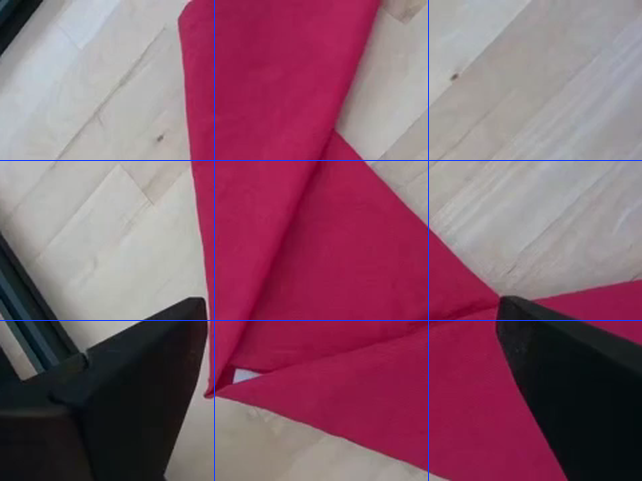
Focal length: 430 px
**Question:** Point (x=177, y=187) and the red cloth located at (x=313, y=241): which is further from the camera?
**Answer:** Point (x=177, y=187).

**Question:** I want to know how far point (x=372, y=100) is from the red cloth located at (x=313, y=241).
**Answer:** 93mm.

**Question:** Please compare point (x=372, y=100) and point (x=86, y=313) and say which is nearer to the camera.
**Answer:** Point (x=372, y=100).

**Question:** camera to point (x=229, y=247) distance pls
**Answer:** 262mm.

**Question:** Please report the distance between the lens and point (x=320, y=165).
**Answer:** 261mm.

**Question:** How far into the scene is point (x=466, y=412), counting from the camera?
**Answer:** 225mm.

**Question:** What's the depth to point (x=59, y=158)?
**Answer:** 333mm.

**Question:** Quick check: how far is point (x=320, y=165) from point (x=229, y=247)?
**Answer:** 74mm.

